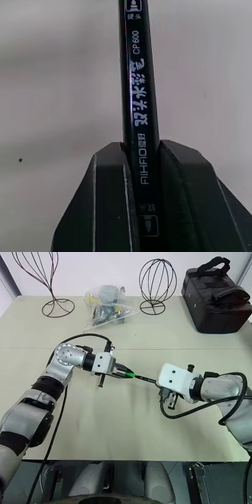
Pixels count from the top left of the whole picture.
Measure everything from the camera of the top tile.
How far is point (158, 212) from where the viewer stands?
8.5 centimetres

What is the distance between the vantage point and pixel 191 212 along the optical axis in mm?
66

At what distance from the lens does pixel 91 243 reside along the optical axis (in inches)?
2.39

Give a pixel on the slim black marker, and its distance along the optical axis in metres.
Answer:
(136, 64), 0.099 metres

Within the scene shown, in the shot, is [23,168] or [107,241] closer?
[107,241]

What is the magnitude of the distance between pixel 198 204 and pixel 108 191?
0.017 metres

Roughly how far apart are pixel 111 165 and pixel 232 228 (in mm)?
27

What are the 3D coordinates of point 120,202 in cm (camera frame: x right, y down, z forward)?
(-0.1, 1.5, 6.8)

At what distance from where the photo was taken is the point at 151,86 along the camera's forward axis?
0.319 feet

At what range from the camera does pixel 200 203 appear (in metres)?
0.067

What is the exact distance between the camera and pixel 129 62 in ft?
0.326

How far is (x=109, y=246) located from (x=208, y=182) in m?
0.025

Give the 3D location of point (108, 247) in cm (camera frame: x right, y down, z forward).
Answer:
(-0.3, 2.1, 6.0)

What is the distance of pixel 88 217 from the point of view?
65 millimetres

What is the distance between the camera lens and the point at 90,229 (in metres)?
0.063
